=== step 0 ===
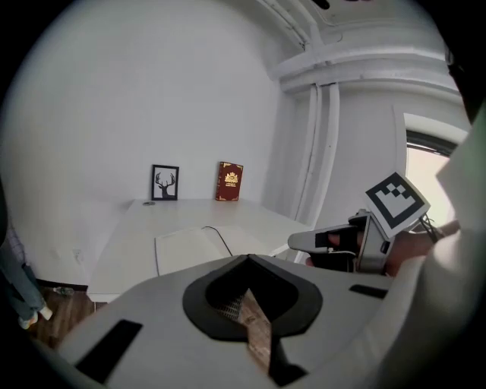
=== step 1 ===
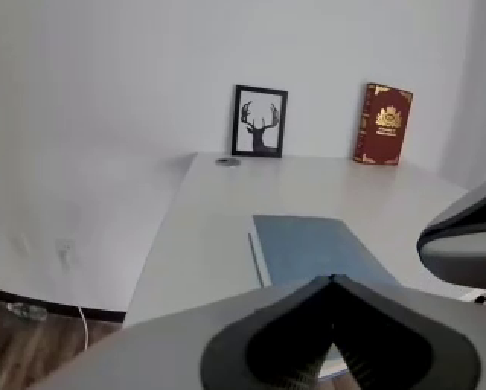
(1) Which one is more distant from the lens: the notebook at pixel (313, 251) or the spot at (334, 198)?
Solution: the spot at (334, 198)
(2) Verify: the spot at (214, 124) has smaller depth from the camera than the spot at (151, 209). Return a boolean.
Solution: true
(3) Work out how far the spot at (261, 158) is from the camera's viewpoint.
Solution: roughly 67.1 cm
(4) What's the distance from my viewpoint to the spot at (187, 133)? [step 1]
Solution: roughly 66.3 cm
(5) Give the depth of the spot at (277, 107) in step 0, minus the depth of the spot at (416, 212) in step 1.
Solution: 56.6 cm
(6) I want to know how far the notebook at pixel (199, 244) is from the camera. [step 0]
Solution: roughly 29.6 cm
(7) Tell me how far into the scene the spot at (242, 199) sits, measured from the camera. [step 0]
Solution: roughly 94.2 cm
